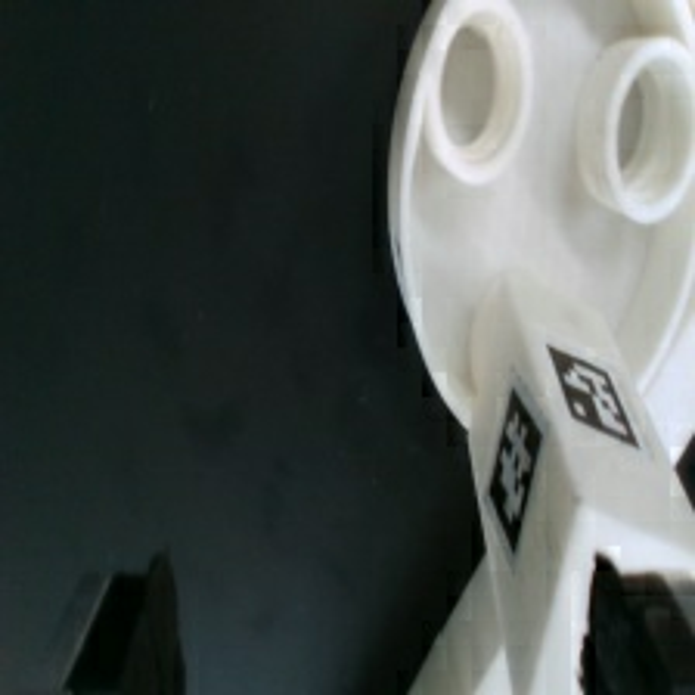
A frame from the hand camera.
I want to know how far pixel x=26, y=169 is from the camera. 172 mm from the camera.
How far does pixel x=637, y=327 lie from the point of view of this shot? The camera is 182 mm from pixel x=637, y=327.
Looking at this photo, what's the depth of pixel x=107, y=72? That's 169 mm.
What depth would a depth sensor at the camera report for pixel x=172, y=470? 195 mm from the camera.
